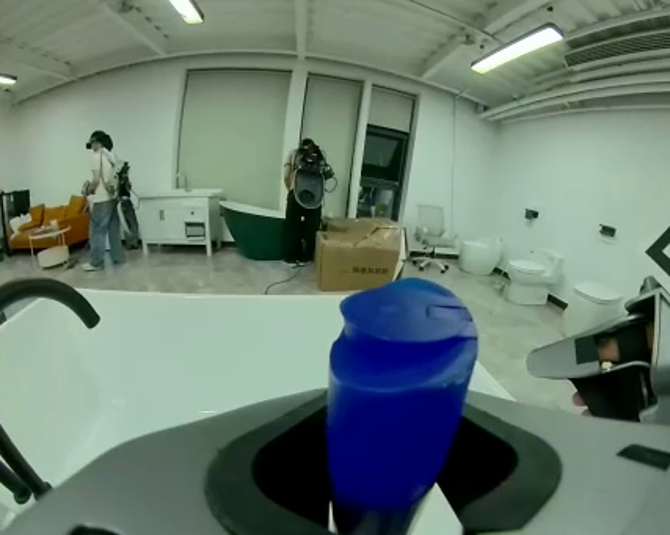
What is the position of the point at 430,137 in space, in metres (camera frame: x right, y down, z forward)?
(1.395, -2.026, 3.190)

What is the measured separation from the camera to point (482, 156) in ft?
10.754

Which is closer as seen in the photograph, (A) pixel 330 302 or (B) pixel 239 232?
(A) pixel 330 302

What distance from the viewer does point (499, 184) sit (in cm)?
315.2

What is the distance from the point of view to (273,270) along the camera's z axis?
102.79 inches

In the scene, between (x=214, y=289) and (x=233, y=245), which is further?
(x=233, y=245)

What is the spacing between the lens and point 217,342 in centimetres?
72.0

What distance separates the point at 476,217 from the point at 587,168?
1.944 m

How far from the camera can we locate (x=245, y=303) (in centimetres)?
77.3

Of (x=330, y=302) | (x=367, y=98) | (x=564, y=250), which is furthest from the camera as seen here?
(x=367, y=98)

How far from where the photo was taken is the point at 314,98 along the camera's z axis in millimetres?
3064

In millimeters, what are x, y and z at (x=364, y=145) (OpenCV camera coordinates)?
(400, -1847, 3349)

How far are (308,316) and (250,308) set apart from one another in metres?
0.191

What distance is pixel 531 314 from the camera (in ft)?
6.212

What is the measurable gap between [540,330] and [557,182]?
1982mm

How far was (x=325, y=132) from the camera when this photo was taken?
126.59 inches

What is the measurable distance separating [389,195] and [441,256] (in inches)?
53.98

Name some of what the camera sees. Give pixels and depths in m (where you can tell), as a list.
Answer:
- tub (196,339): 0.723 m
- bottle (399,402)
